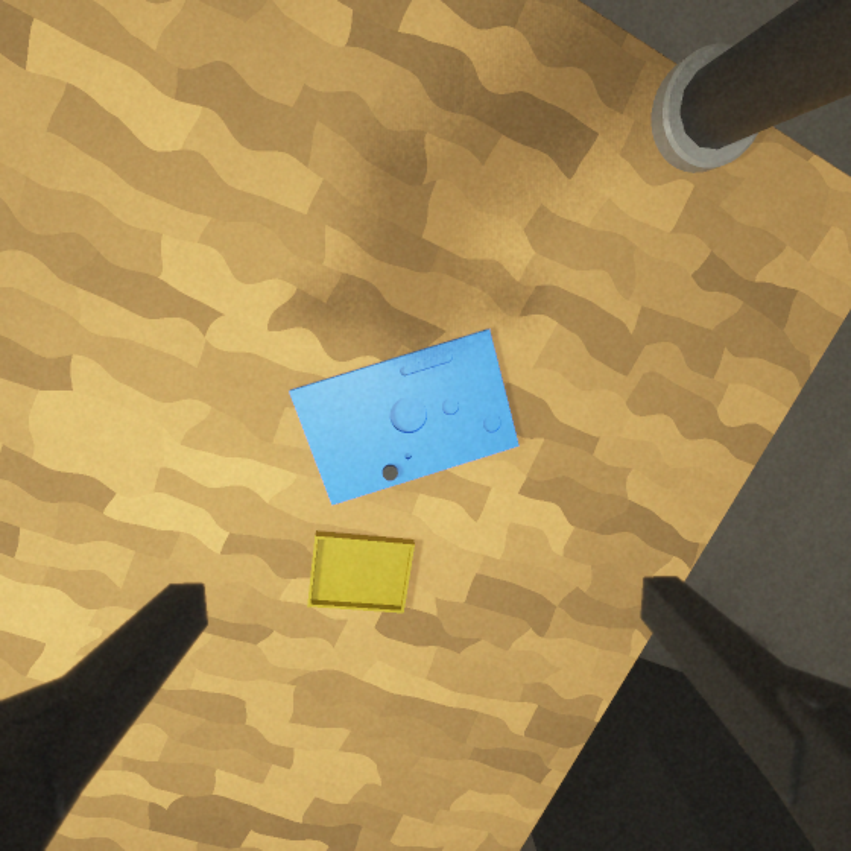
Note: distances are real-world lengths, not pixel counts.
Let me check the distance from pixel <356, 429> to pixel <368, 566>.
142 millimeters
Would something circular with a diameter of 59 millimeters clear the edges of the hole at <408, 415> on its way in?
nope
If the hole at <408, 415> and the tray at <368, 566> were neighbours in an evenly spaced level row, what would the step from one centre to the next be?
166 millimeters
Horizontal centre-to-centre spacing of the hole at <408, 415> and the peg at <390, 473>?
56 millimeters
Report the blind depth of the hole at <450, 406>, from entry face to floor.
4 millimeters
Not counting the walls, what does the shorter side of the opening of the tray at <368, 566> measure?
70 millimeters
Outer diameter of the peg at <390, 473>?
14 millimeters
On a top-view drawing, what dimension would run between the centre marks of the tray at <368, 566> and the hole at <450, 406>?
187 millimeters
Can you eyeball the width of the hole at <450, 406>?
16 millimeters
